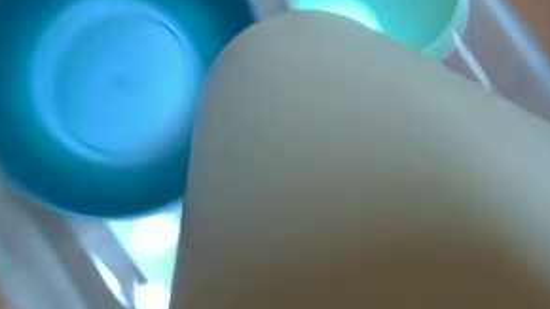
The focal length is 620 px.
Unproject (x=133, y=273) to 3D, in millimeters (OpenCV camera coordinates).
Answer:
(-97, 82, 414)

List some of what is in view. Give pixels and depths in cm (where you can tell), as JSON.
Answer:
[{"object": "round blue bowl", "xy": [107, 65], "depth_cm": 39.0}, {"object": "cream bowl", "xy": [412, 245]}]

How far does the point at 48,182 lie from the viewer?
13.54 inches

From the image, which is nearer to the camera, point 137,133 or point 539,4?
point 137,133

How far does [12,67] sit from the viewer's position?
355 mm

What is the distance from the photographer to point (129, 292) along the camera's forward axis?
0.414m

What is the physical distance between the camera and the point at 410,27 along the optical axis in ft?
1.029

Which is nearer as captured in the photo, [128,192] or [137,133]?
[128,192]

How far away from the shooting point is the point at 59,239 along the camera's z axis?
1.350ft

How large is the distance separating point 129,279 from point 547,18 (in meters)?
0.341

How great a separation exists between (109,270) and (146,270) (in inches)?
1.04

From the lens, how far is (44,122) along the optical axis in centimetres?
37.7

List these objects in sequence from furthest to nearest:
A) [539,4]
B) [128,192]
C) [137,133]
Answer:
[539,4]
[137,133]
[128,192]

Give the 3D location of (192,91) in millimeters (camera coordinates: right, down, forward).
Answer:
(-55, -41, 399)

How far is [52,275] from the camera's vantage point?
0.409m

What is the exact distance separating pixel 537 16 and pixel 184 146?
10.38 inches

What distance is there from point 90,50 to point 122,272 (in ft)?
0.499

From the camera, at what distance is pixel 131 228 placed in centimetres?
41.6
